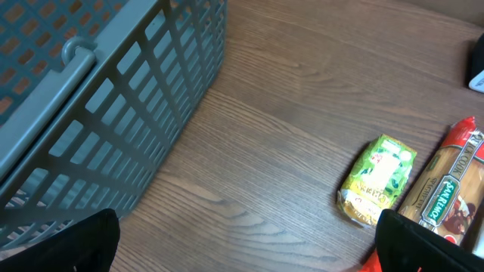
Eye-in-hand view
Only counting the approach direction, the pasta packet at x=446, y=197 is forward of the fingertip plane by 192mm.
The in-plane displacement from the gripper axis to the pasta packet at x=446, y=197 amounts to 279mm right and 149mm down.
